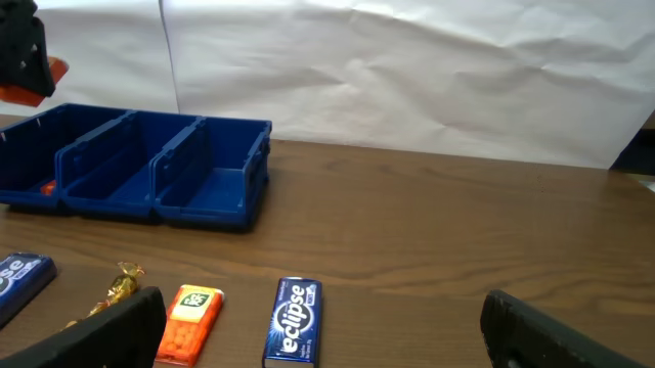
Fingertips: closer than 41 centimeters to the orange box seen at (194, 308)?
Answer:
Yes.
